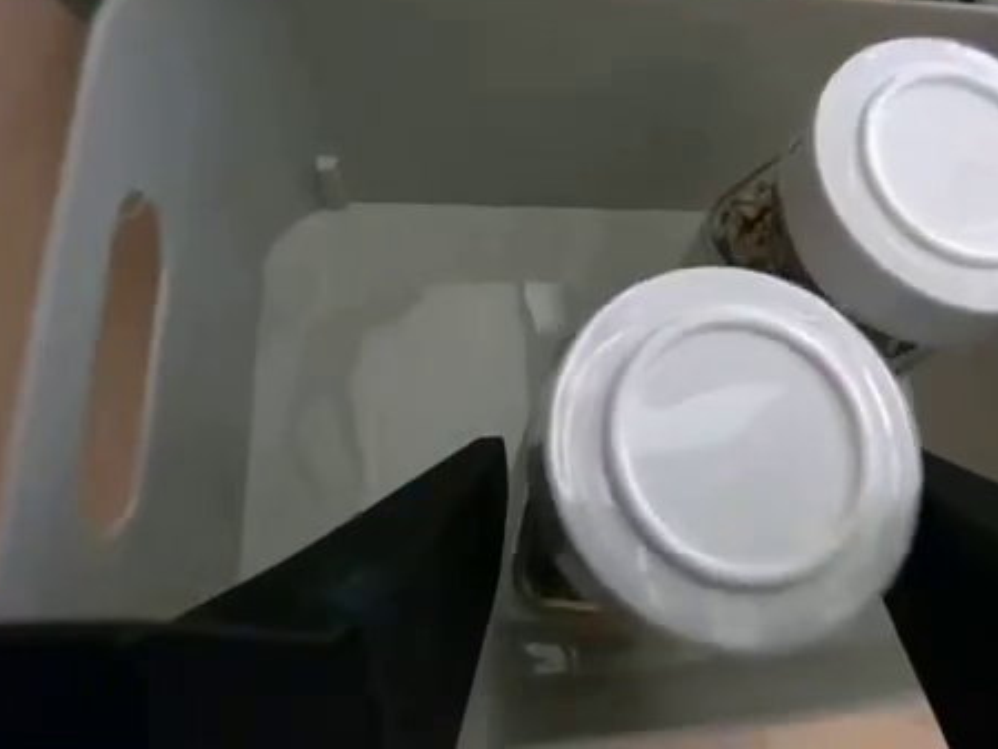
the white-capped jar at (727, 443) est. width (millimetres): 43
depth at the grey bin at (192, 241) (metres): 0.14
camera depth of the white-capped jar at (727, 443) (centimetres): 8
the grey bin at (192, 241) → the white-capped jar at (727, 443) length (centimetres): 12
